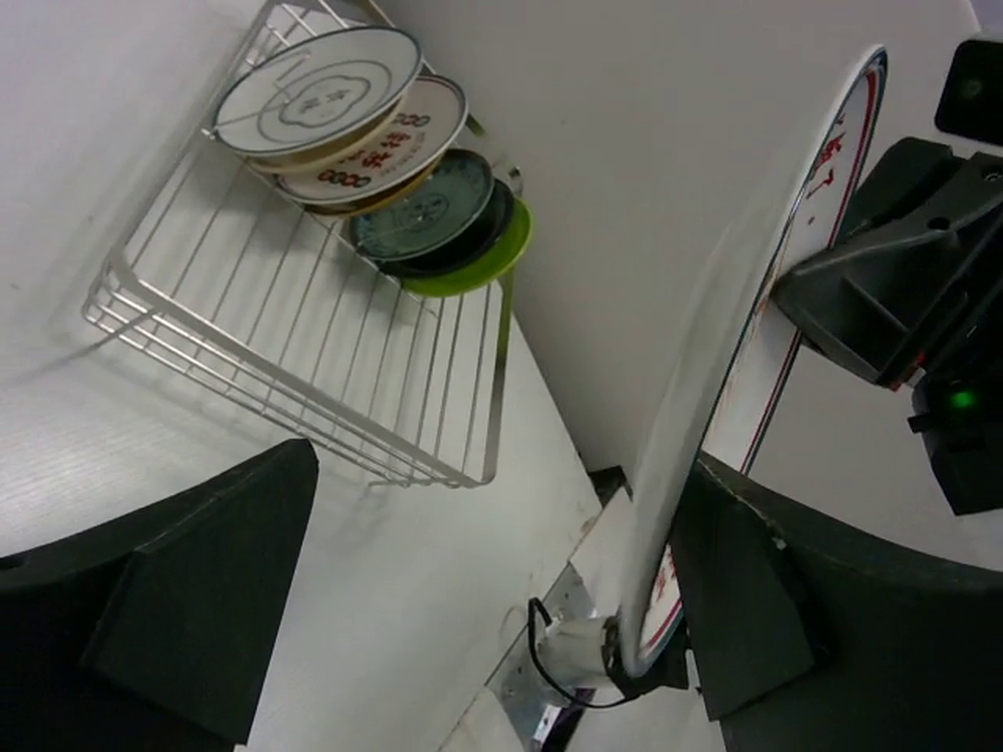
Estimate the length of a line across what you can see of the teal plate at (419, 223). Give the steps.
Physical size ≈ 13.9 cm
Edges: (365, 255), (489, 168)
Size in pixels = √((489 - 365)² + (255 - 168)²) = 151 px
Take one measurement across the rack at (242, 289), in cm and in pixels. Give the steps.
Physical size ≈ 30.9 cm
Edges: (139, 213), (500, 412)
Size in pixels = √((500 - 139)² + (412 - 213)²) = 412 px
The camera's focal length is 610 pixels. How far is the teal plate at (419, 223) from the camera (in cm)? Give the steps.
Distance from the camera = focal length × physical size / size in pixels = 610 × 13.9 / 151 = 56.2 cm
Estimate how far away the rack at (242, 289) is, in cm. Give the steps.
Distance from the camera = focal length × physical size / size in pixels = 610 × 30.9 / 412 = 45.8 cm
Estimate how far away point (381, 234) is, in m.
0.566
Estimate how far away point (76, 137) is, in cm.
40.4
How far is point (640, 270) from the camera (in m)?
0.788
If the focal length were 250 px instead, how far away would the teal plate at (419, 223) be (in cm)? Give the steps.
Distance from the camera = focal length × physical size / size in pixels = 250 × 13.9 / 151 = 23.0 cm
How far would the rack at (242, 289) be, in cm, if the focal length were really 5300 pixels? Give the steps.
Distance from the camera = focal length × physical size / size in pixels = 5300 × 30.9 / 412 = 397.5 cm
